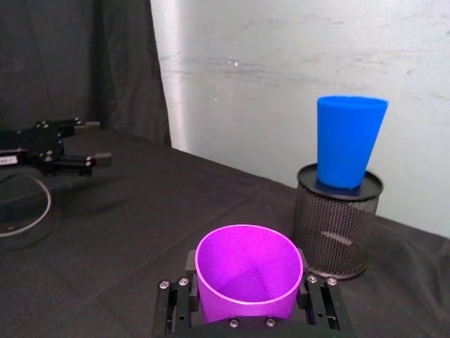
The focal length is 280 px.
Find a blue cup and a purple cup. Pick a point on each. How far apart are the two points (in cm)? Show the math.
Blue cup: pixel (349, 120), depth ~ 24.0 cm
Purple cup: pixel (249, 265), depth ~ 16.5 cm
Difference in the image plane ~ 13.7 cm
Depth difference = 24.0 - 16.5 = 7.5 cm
Distance = sqrt(difference in the image plane**2 + depth difference**2) = sqrt(13.7**2 + 7.5**2) = 15.6 cm
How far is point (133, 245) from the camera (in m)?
0.34
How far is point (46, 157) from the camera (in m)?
0.32
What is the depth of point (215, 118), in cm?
94.4
